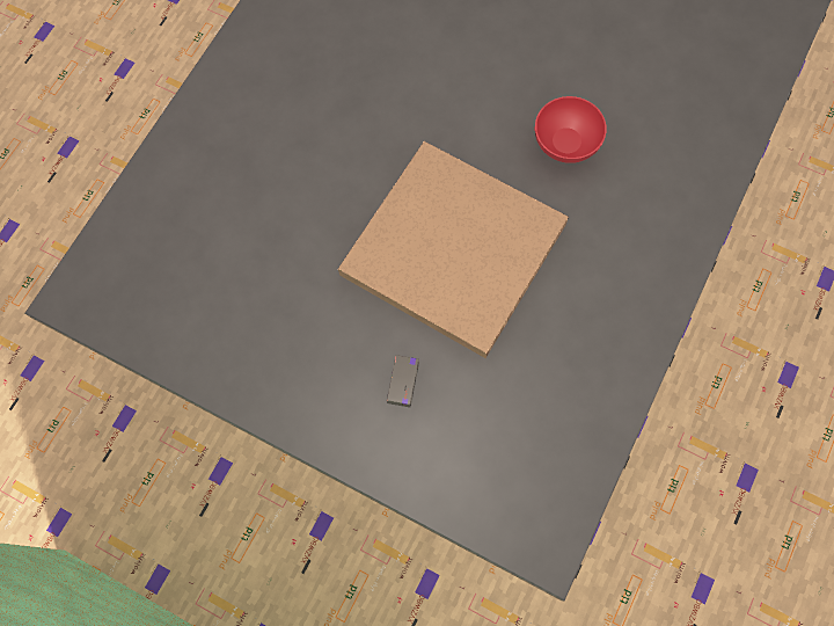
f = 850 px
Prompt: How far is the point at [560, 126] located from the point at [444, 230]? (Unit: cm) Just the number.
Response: 25.7

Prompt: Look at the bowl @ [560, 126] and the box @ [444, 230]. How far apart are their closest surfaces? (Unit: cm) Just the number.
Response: 7.1

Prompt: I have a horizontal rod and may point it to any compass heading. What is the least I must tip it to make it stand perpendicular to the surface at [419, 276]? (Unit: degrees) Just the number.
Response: 90

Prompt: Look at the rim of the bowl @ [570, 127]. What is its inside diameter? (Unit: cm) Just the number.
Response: 10.1

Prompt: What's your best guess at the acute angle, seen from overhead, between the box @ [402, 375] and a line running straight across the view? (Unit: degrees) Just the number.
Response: 79

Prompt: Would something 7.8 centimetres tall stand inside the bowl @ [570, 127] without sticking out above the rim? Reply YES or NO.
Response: NO

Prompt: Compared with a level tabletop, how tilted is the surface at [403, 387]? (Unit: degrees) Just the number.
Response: 0

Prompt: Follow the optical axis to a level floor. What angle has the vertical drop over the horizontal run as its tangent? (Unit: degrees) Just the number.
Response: 72

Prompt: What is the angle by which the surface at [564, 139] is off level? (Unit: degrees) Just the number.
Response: 0

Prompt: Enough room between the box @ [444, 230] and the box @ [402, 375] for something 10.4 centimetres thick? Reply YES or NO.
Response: NO

